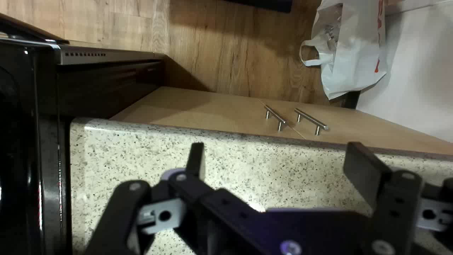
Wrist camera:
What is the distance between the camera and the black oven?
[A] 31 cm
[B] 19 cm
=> [A] 31 cm
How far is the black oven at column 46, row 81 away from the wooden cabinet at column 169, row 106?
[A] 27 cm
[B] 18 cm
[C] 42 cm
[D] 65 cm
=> [C] 42 cm
